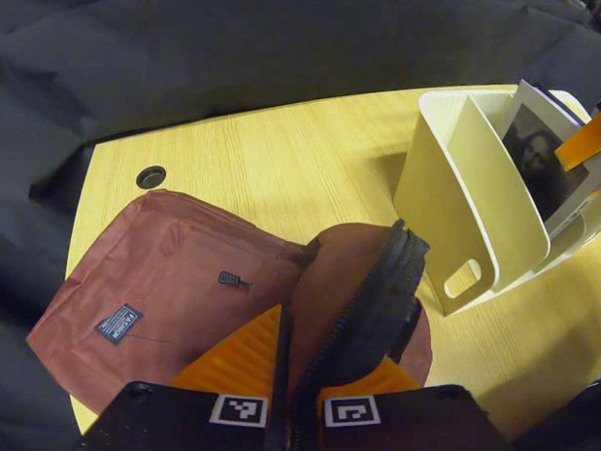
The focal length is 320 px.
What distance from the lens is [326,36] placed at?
0.421 metres

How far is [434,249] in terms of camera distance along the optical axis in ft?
1.200

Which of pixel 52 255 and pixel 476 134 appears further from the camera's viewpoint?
pixel 52 255

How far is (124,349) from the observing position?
270mm

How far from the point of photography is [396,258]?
0.424ft

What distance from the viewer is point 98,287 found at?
30.0 cm

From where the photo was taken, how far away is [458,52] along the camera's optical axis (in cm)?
50.7

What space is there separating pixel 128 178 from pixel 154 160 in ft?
0.209

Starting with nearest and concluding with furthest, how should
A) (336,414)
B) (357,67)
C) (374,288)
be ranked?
(336,414)
(374,288)
(357,67)

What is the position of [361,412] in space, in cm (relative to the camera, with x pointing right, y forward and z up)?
(1.7, 7.0, -5.9)

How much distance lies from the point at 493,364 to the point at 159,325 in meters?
0.419

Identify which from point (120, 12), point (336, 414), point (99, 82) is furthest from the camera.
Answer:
point (99, 82)

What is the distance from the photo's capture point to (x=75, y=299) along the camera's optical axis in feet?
0.943

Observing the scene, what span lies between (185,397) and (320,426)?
0.038m

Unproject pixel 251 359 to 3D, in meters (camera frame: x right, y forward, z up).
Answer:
(-0.017, 0.102, -0.055)

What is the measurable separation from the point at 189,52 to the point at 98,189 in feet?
1.095

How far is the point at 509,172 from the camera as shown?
0.294 metres

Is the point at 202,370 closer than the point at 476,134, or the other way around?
the point at 202,370

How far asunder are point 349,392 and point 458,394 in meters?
0.035

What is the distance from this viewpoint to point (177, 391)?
0.238 ft

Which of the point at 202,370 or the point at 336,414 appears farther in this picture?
the point at 202,370

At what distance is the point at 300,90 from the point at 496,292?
524mm

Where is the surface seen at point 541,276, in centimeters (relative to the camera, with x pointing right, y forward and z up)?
(38.3, 38.1, -10.6)
